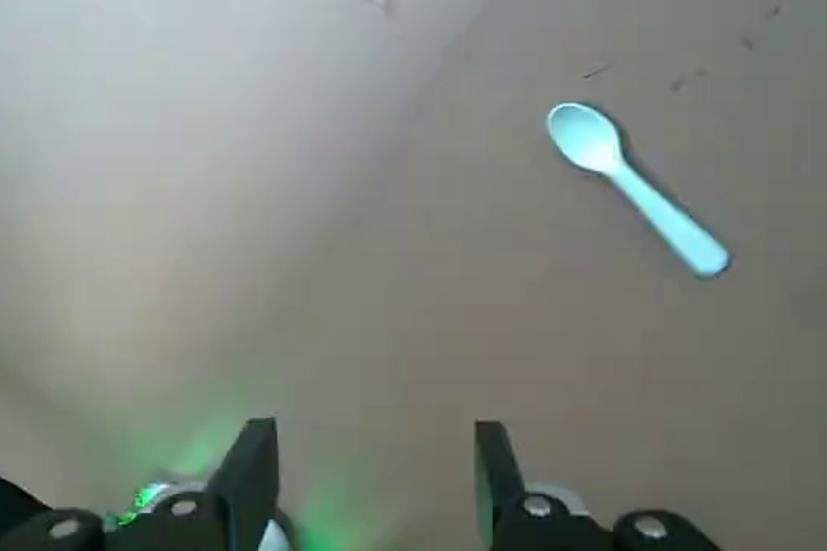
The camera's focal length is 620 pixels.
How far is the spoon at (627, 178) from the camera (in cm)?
42.0
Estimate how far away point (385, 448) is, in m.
0.56
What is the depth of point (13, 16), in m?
0.45
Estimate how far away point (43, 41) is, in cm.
45.8
